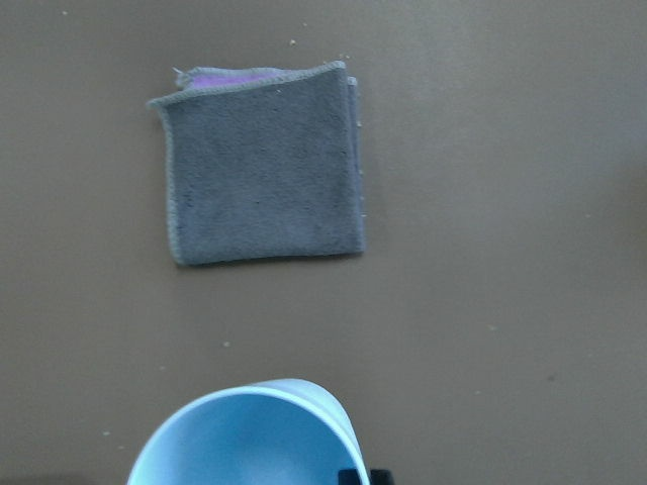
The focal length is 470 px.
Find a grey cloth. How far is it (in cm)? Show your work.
Location: (264, 181)
Endpoints: (166, 168), (358, 154)
Span in the image = √((358 − 166)² + (168 − 154)²) = 193 px
Actual span ≈ 12.6 cm
Depth = focal length × actual span ÷ span in the image = 470 × 12.6 ÷ 193 = 30.7 cm
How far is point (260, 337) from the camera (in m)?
0.296
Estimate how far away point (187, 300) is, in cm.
30.4
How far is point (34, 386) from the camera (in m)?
0.305
